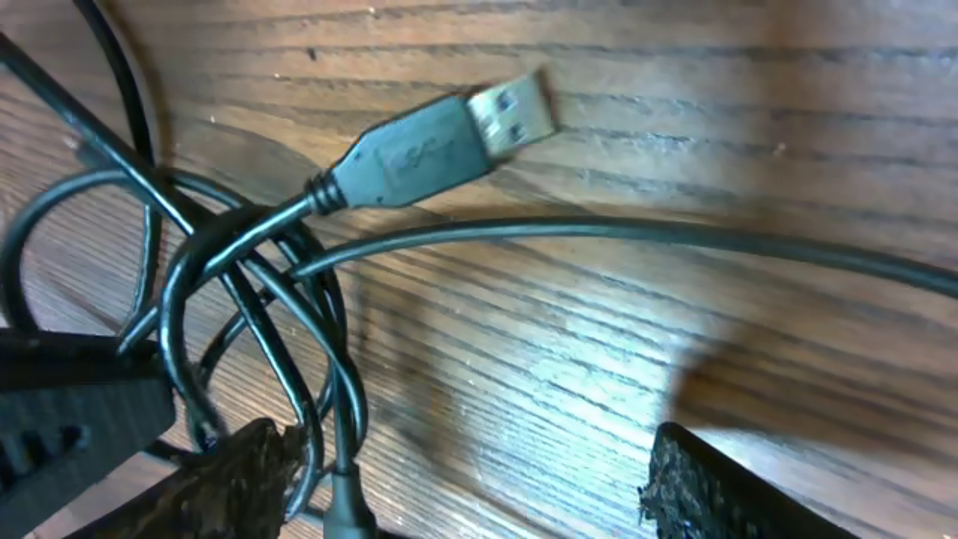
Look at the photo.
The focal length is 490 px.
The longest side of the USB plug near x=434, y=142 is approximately 4.9 centimeters.
